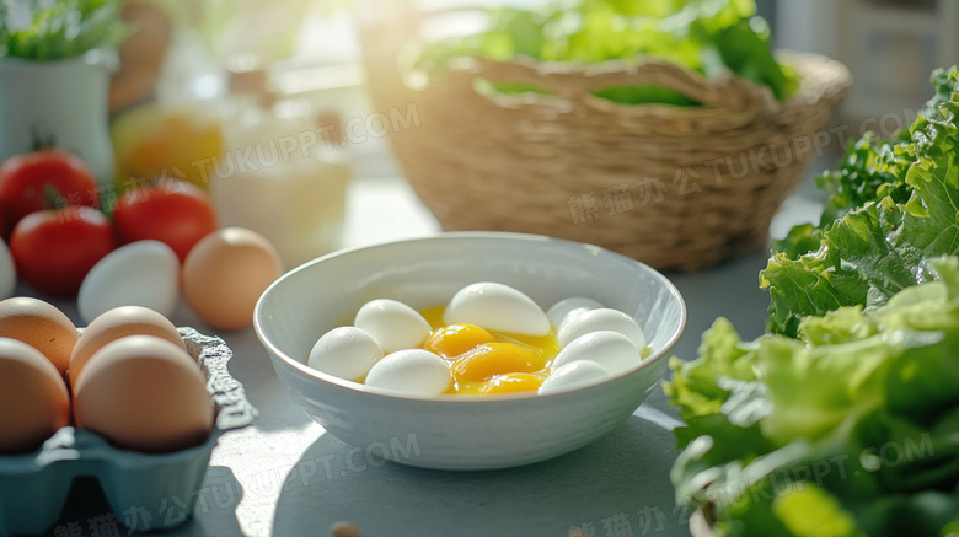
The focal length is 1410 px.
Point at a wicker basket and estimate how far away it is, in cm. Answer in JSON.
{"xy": [607, 151], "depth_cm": 74.3}
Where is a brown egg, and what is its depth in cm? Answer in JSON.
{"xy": [144, 396], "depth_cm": 52.4}
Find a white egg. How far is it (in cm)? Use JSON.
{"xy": [132, 280], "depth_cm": 71.0}
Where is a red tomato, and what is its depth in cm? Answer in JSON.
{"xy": [165, 215], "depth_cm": 76.7}
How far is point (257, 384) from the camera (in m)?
0.673
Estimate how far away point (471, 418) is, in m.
0.534
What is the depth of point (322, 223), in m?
0.832
